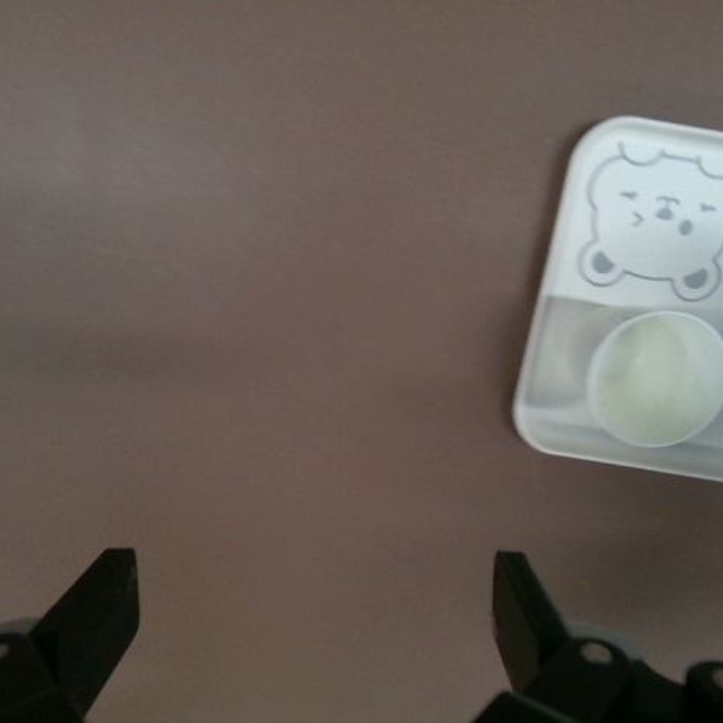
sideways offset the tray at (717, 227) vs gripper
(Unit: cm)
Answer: Right 24.2 centimeters.
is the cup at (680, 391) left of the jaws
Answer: No.
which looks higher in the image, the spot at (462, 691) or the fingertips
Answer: The fingertips.
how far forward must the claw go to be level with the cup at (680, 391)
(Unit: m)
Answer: 0.164 meters.
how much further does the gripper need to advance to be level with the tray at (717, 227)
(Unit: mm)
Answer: 231 millimeters.
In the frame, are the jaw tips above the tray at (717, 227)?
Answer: No.
